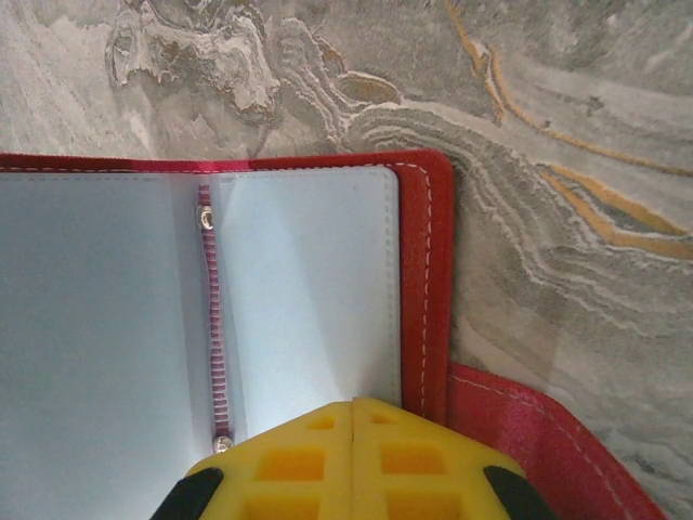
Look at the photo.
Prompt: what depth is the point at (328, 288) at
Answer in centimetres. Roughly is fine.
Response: 9 cm

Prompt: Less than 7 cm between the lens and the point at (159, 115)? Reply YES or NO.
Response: NO

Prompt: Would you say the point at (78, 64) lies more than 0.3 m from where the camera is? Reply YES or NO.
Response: NO

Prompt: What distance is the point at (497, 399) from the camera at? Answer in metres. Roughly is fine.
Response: 0.08 m

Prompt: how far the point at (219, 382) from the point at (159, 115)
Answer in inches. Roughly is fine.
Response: 4 in

